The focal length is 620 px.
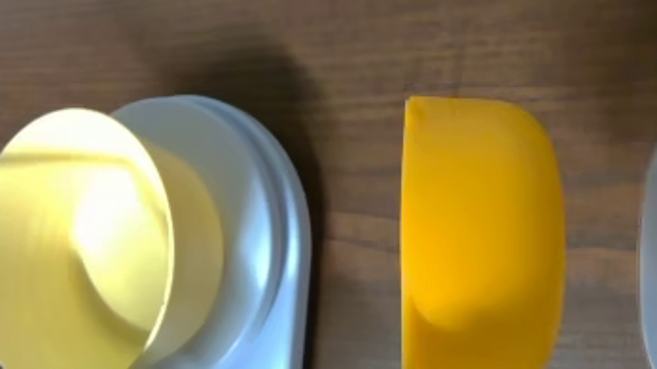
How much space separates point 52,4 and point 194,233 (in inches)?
9.64

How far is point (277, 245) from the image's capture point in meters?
0.273

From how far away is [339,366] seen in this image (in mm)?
284

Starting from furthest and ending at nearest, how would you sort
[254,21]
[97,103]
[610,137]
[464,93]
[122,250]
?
[97,103], [254,21], [122,250], [464,93], [610,137]

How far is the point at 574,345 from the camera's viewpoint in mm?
234

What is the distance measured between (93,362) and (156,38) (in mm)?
185

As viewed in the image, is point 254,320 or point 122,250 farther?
point 122,250

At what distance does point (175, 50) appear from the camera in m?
0.360

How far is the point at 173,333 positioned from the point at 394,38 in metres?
0.164

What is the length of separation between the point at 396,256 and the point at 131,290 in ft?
0.413

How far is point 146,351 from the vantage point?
9.23 inches

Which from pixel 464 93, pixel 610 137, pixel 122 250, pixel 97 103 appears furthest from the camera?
pixel 97 103

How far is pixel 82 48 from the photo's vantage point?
0.398 m

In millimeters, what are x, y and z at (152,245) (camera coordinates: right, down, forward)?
(-79, 28, 289)

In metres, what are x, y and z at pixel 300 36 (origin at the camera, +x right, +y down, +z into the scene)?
(-0.013, -0.073, 0.319)

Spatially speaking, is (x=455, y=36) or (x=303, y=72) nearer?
(x=455, y=36)

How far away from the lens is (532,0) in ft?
0.861

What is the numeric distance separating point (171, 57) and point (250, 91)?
0.061 meters

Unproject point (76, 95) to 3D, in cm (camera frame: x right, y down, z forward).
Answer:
(-15.0, -5.3, 39.5)

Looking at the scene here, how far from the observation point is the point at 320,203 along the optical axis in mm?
300

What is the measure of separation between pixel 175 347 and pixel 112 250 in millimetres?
74

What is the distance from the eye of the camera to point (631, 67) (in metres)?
0.238

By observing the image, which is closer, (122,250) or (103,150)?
(103,150)
